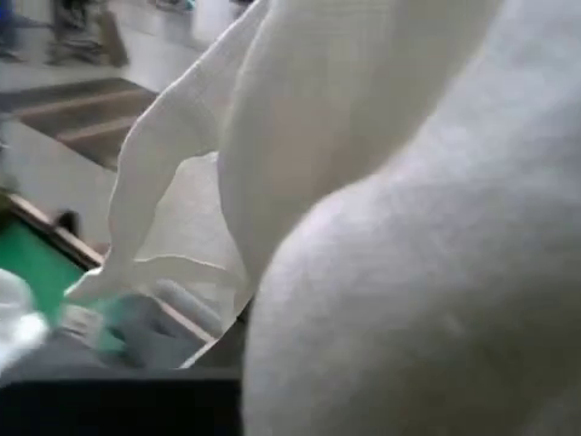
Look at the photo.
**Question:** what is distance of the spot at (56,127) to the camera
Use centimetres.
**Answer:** 287 cm

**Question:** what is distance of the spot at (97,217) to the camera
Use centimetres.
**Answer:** 213 cm

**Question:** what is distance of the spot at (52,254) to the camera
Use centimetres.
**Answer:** 65 cm

